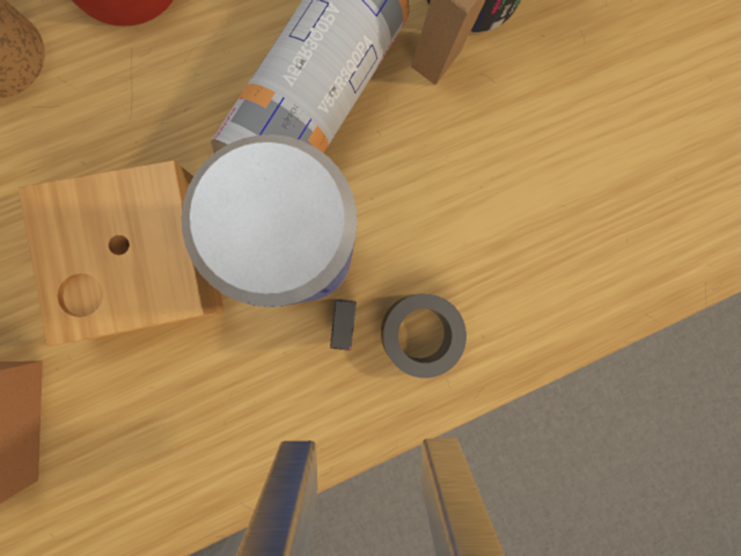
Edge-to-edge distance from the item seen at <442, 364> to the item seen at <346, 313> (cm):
1.9
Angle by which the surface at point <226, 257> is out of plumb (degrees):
90
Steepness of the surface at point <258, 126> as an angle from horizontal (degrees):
2
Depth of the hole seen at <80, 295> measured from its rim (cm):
0.4
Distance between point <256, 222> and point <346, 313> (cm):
9.2
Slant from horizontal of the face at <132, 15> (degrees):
85
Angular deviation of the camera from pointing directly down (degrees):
4
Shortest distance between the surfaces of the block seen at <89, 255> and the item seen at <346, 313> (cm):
6.8
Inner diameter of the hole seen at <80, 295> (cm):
2.2
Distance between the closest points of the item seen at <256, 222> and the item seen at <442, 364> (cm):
3.3
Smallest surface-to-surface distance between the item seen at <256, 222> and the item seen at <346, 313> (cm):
0.5
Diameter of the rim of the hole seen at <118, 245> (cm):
1.1
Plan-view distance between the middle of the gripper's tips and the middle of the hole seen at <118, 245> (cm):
15.5
